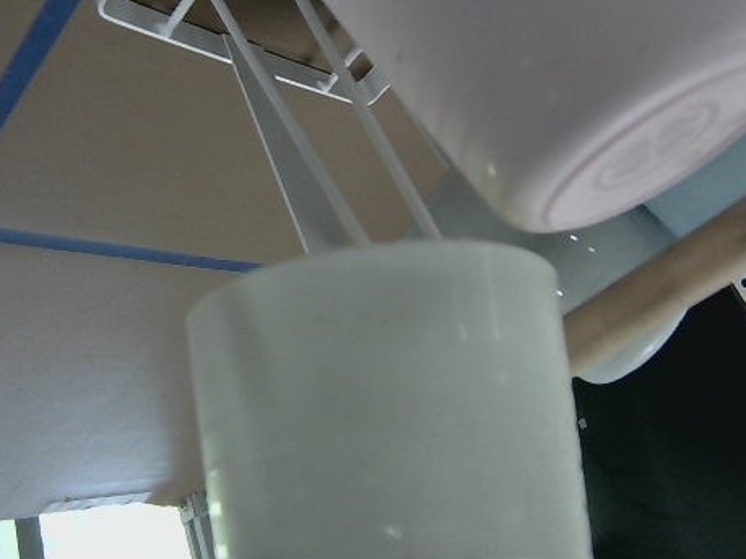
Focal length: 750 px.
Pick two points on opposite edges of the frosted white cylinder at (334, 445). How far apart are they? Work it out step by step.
Actual size: about 5.9 cm
Opposite edges: (203, 462), (574, 415)
Apparent size = sqrt((574 - 203)^2 + (462 - 415)^2) = 374 px
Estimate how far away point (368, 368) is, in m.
0.102
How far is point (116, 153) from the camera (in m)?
0.324
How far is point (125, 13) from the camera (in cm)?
25.4
